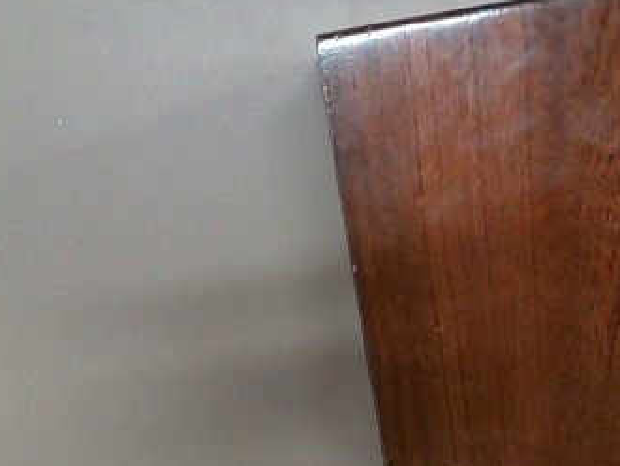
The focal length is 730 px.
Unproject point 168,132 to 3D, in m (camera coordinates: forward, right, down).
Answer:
(0.556, -0.109, -0.077)

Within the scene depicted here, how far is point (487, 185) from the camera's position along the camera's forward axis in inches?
13.89

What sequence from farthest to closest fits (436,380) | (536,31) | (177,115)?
1. (177,115)
2. (436,380)
3. (536,31)

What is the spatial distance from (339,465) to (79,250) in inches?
10.78

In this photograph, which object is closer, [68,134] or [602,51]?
[602,51]

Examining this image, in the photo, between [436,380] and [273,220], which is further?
[273,220]

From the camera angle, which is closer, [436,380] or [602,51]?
[602,51]

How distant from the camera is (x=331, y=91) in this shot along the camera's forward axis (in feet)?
1.133

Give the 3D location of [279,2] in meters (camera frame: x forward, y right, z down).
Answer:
(0.539, -0.023, -0.170)

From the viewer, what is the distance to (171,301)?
0.578m

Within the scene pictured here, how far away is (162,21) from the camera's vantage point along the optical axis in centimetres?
54.1

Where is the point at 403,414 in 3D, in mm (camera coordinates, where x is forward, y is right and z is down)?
(373, 47, 93)

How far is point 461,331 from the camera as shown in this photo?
0.365 metres

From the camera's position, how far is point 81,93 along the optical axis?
550 mm

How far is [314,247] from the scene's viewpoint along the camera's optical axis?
571 mm

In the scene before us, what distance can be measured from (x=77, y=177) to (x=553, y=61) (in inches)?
14.48

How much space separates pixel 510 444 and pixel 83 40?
408 mm

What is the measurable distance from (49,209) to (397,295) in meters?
0.324

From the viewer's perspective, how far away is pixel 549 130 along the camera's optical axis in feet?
1.143

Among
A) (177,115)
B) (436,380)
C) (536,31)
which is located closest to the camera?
(536,31)

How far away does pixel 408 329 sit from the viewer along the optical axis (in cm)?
36.5

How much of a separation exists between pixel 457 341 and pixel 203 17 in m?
0.316

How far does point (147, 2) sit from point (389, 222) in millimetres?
294
